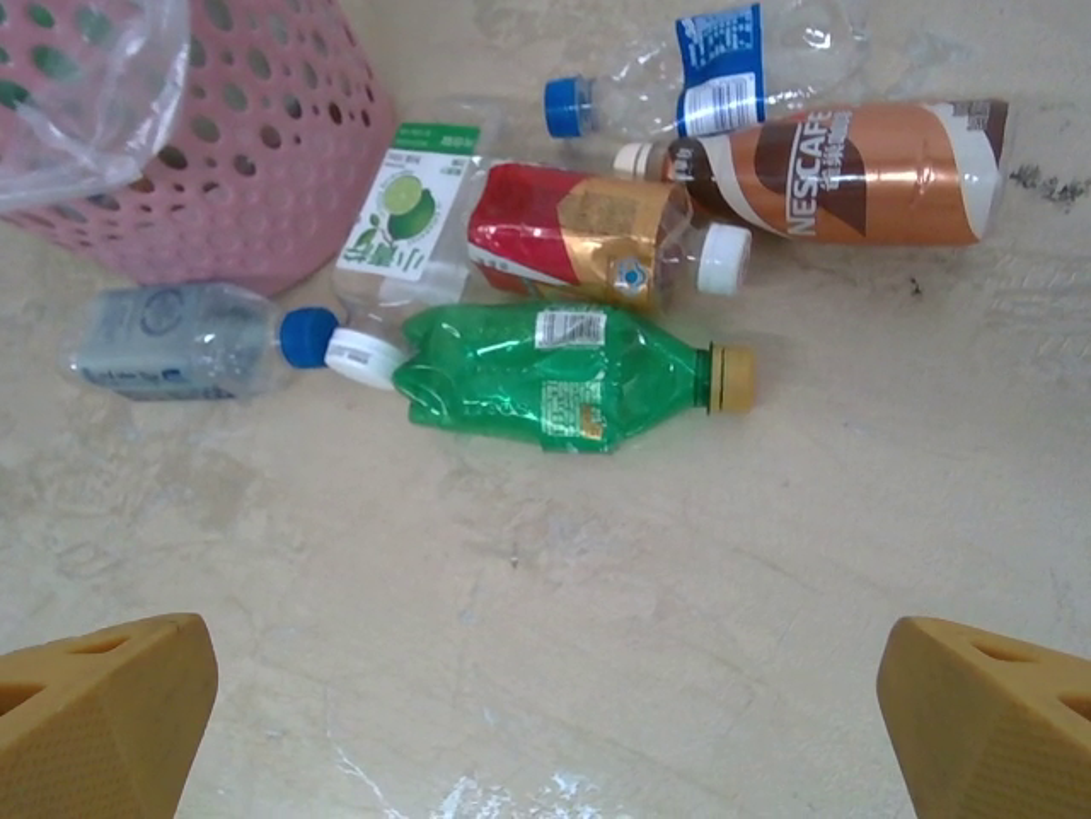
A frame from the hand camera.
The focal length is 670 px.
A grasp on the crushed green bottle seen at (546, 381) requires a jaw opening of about 6.4cm.
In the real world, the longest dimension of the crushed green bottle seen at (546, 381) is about 15.5cm.
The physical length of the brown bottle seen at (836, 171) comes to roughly 12.4cm.
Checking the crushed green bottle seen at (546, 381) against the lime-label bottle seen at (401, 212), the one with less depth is the crushed green bottle.
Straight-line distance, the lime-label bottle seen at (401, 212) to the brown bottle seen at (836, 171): 20.7cm.
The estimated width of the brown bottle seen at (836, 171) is 5.2cm.
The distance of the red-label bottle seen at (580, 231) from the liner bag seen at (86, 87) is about 19.8cm.
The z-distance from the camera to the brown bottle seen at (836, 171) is 26.9cm.
